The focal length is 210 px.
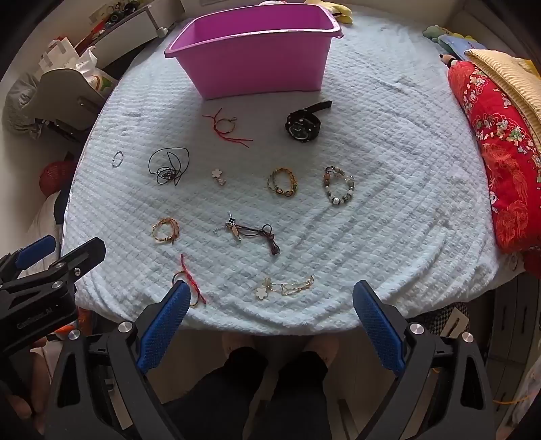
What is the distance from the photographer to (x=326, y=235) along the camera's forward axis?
1.112 feet

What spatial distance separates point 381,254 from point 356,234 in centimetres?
5.8

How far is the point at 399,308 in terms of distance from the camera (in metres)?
0.30

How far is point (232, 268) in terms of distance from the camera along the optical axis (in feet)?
1.12

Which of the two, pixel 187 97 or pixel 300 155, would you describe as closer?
pixel 300 155

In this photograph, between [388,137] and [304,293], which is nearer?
[304,293]

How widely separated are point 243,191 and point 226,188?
0.04 metres

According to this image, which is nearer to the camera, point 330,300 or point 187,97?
point 330,300

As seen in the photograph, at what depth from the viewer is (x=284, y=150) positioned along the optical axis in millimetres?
383

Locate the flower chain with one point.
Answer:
(284, 286)

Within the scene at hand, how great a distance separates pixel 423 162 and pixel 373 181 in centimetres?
15.0

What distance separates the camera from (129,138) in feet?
1.47

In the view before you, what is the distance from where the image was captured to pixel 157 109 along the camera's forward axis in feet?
1.50

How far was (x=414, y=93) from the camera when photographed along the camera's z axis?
0.40 m

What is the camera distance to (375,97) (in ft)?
1.30

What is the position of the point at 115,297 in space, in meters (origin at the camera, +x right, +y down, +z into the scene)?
(-0.348, 0.146, 0.350)

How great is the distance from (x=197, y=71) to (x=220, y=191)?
0.28 meters

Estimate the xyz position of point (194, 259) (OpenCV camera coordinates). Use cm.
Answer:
(-13.8, 5.0, 35.1)
